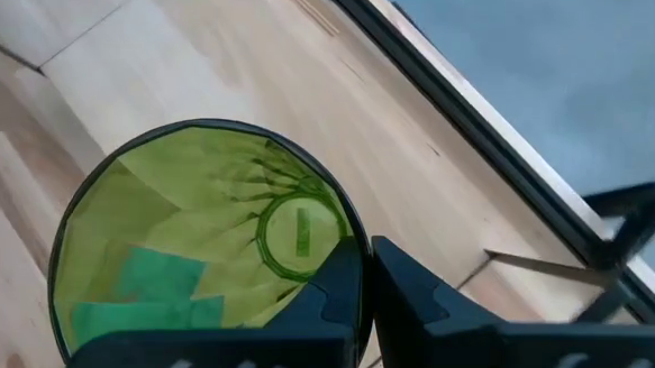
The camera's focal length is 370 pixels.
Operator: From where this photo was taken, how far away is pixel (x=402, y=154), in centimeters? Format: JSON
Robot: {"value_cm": 33.9}
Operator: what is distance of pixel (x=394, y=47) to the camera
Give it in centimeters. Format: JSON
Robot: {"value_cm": 36.7}
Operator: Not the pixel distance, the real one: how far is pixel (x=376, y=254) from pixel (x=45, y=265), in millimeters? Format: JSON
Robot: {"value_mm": 408}
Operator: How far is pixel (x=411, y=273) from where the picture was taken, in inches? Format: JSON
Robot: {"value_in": 3.1}
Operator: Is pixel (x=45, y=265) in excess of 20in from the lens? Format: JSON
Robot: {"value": false}
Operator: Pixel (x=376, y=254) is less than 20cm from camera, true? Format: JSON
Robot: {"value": true}
